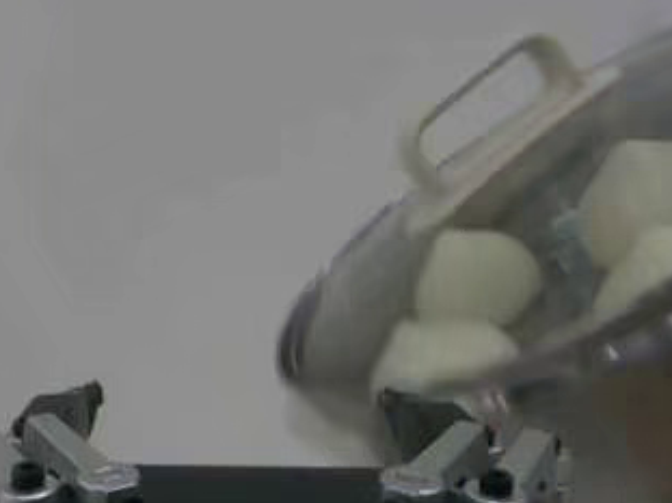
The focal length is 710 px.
- point 303,61 distance from lens: 67 centimeters
- point 186,443–point 303,61 distance: 37 centimeters
- point 232,175 depth (from camera): 66 centimeters
- point 316,199 distance from viewpoint: 68 centimeters
- point 100,344 camera distance: 63 centimeters
- distance from camera to point 186,443: 66 centimeters
